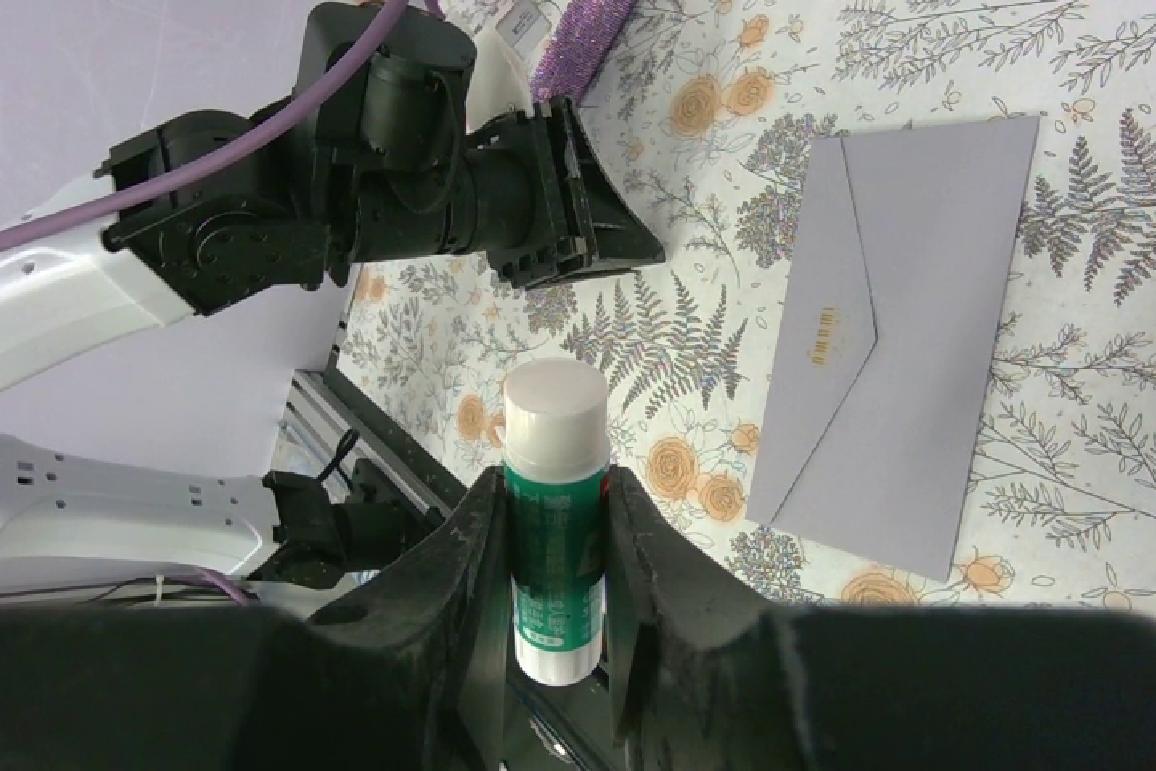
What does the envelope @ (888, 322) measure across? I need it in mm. 110 mm or so.
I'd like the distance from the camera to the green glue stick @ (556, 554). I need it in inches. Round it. 5 in from the camera.
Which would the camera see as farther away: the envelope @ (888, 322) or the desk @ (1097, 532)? The envelope is further away.
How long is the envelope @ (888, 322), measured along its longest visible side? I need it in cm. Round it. That's around 22 cm.
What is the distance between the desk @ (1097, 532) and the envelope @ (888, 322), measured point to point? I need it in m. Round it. Around 0.13 m, point to point.
